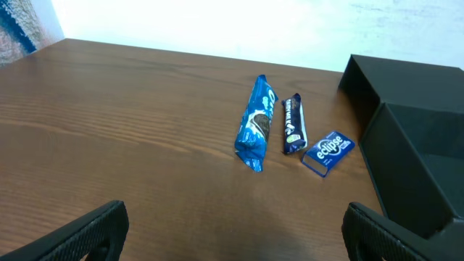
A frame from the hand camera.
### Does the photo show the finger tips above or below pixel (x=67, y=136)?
Below.

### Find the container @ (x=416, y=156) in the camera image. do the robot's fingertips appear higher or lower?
Lower.

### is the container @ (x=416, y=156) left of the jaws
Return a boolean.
false

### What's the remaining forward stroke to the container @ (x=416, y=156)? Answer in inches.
5.2 inches forward.

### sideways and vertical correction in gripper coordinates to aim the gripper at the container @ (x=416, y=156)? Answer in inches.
7.4 inches right, 2.2 inches down.

